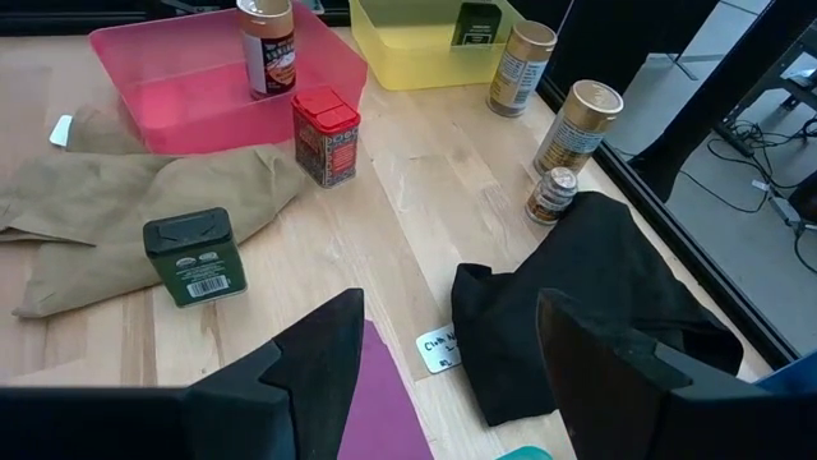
To line the red box located at x=324, y=134 up with the gripper, the robot's other arm would have to move it in this image to the right.
Taking the red box located at x=324, y=134 as reference, the green tin located at x=193, y=256 appears on the left side in the photo.
Carrying the red box located at x=324, y=134 to the khaki cloth located at x=77, y=243 means a horizontal move to the left in the frame.
The way the green tin located at x=193, y=256 must go, vertically in the frame, to land at the red box located at x=324, y=134 is up.
The vertical direction in the picture that takes the khaki cloth located at x=77, y=243 to the red box located at x=324, y=134 is up.
